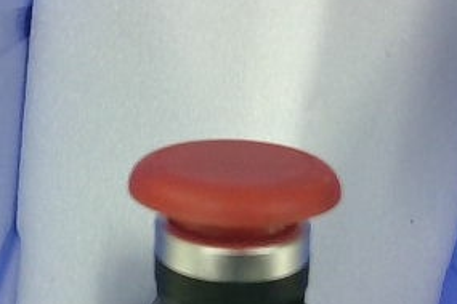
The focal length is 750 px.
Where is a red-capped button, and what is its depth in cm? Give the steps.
Position in the image: (222, 188)
Edge pixels: (130, 185), (338, 192)
Size in the image = √((338 - 130)² + (192 - 185)²) = 208 px
Real size ≈ 4.1 cm
Distance from the camera = focal length × real size / size in the image = 750 × 4.1 / 208 = 14.8 cm
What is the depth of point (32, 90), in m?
0.270
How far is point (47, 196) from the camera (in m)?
0.279
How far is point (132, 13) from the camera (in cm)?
26.7
